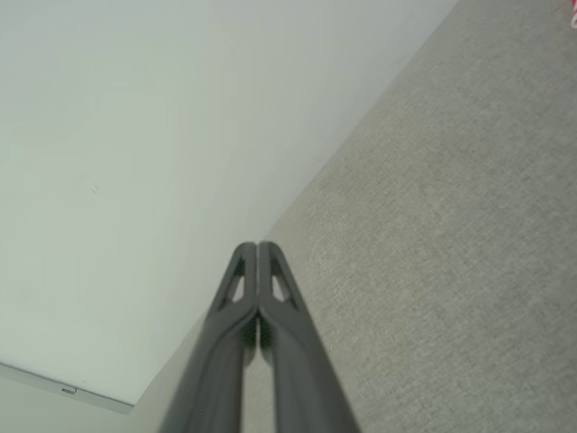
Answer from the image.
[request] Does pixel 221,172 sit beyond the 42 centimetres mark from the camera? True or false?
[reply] true
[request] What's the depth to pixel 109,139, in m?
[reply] I'd estimate 0.626 metres.
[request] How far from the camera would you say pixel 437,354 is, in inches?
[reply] Estimated at 7.7 inches.
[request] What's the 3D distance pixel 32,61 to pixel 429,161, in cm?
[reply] About 60.8 centimetres apart.
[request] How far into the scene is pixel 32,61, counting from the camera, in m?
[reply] The depth is 0.553 metres.
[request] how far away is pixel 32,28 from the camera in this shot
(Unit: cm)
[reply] Somewhere near 53.0 centimetres.
